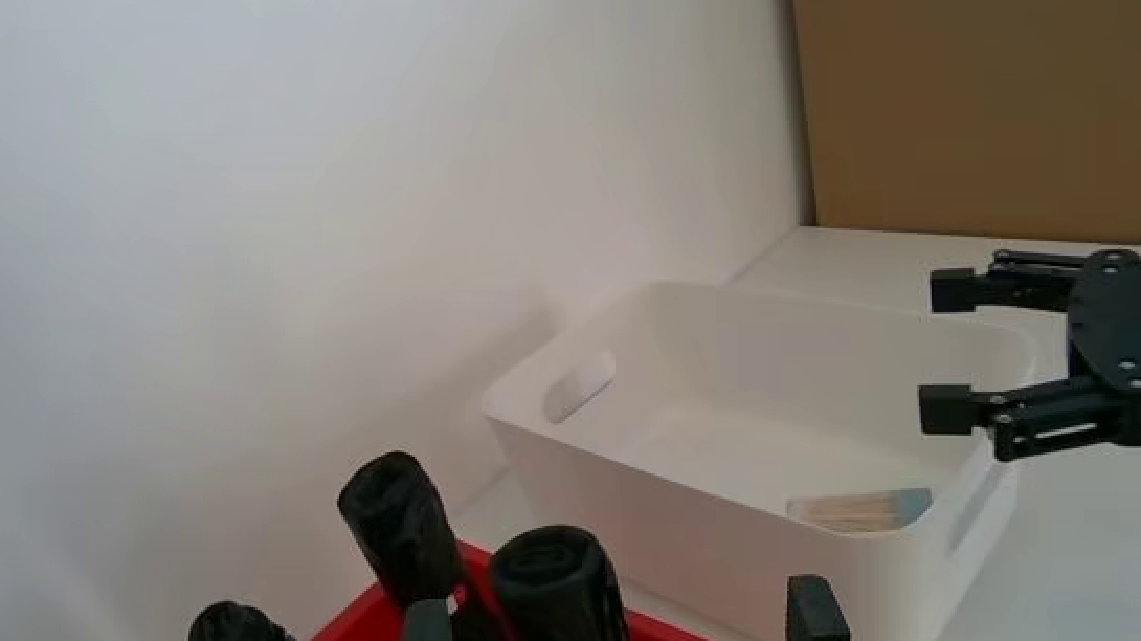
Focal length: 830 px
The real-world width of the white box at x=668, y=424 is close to 30.7 cm.
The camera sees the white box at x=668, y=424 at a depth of 65.9 cm.
